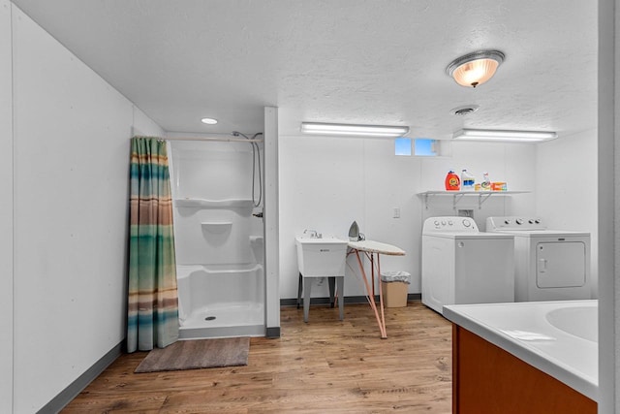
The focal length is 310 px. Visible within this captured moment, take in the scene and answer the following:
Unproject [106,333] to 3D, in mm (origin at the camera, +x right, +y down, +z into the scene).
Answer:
(-1453, 897, 2213)

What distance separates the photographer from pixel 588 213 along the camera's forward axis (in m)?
3.57

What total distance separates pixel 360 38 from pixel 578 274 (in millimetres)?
3558

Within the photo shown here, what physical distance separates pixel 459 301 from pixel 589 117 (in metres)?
2.25

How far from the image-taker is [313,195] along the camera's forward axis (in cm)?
379

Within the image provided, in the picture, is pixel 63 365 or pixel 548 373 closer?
pixel 548 373

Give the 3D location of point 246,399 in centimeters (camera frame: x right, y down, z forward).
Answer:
(-38, 115, 185)

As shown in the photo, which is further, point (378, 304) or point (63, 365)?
point (378, 304)

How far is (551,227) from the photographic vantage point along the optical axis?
3980mm

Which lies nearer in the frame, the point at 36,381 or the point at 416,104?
the point at 36,381

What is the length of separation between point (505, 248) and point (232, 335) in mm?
2855

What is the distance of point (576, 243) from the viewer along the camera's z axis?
3.38 meters

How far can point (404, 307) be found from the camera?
3.64 m

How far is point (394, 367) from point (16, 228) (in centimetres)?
236

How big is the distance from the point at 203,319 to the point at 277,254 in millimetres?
1092

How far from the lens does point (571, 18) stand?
1.49m

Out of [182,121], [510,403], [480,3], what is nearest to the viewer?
[510,403]

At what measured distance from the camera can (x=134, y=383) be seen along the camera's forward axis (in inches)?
79.9

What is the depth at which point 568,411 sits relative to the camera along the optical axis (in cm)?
62

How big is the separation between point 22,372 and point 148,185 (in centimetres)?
147

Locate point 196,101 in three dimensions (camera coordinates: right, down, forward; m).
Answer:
(-0.97, -0.90, 2.66)

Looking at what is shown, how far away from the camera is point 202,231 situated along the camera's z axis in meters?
3.61

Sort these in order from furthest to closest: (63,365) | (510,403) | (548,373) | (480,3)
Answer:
1. (63,365)
2. (480,3)
3. (510,403)
4. (548,373)
